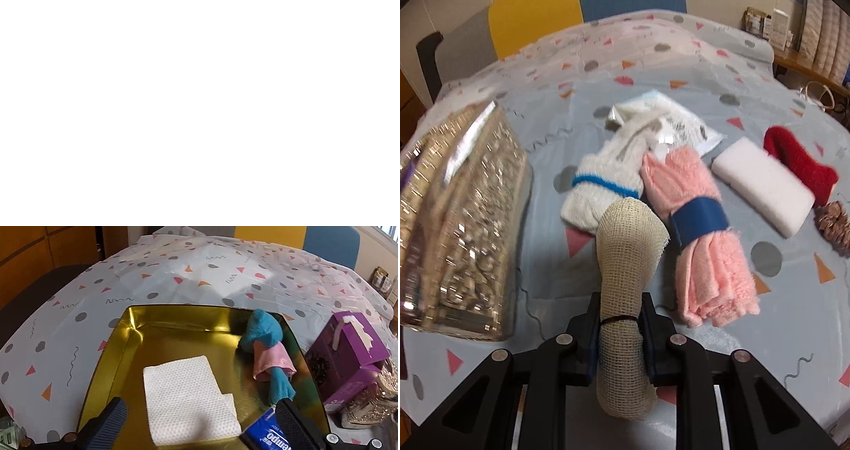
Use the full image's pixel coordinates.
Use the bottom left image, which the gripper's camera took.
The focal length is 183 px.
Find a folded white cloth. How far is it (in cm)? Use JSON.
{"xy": [187, 399], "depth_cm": 22.4}
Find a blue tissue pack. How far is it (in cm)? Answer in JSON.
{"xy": [271, 440], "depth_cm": 17.0}
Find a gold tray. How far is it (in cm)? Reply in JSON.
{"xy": [112, 372], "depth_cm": 24.3}
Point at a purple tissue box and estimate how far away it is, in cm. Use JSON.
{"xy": [350, 351], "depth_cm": 16.8}
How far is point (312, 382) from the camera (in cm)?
20.9
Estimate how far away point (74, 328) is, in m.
0.322
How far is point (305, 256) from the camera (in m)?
0.724
